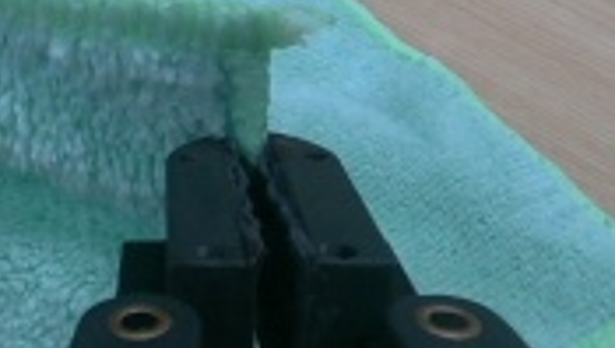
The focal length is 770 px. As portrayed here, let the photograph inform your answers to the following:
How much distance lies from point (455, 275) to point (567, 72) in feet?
0.271

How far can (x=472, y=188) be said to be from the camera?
0.611 ft

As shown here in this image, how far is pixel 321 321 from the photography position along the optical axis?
0.249ft

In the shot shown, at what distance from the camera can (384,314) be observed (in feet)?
0.245

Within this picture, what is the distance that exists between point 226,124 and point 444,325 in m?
0.057

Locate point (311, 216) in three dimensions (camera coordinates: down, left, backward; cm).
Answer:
(0.5, 0.0, -8.4)

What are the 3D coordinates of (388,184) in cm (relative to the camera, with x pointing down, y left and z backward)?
(0.2, -1.8, -18.6)

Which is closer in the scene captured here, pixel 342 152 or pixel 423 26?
pixel 342 152

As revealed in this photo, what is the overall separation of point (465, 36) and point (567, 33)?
0.030 m

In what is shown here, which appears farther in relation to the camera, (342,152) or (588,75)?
(588,75)

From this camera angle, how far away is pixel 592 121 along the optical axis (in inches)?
8.45

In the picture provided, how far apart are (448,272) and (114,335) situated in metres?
0.119

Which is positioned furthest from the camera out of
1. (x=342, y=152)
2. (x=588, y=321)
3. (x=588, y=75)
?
(x=588, y=75)

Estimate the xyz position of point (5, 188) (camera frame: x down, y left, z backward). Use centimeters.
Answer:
(0.3, 6.5, -15.8)

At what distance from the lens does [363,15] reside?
0.771ft

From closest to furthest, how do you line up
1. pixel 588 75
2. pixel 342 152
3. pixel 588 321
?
1. pixel 588 321
2. pixel 342 152
3. pixel 588 75

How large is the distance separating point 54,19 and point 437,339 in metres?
0.084

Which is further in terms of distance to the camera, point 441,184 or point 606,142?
point 606,142

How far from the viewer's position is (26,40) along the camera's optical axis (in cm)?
12.4

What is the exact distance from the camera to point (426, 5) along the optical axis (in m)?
0.243

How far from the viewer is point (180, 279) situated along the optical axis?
7.4 centimetres

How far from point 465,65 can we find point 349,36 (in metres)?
0.033

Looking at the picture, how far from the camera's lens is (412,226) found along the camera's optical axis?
0.594 ft
